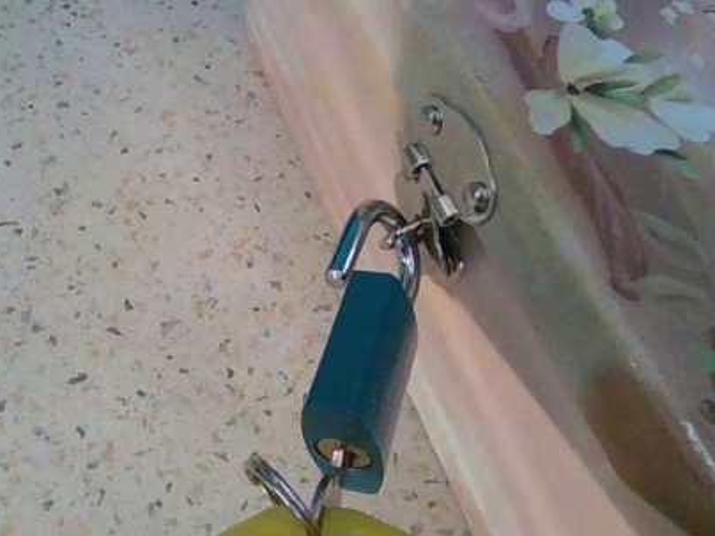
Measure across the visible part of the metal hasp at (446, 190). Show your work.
Actual size: about 2.7 cm
Edges: (425, 103), (463, 256)
Apparent size = sqrt((463 - 425)^2 + (256 - 103)^2) = 158 px
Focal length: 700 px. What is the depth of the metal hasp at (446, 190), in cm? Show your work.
Depth = focal length * actual size / apparent size = 700 * 2.7 / 158 = 12.0 cm
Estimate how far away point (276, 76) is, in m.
0.20
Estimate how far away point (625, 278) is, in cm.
9.0
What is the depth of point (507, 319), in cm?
11.3
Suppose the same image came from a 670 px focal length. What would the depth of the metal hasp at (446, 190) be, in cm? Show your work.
Depth = focal length * actual size / apparent size = 670 * 2.7 / 158 = 11.4 cm
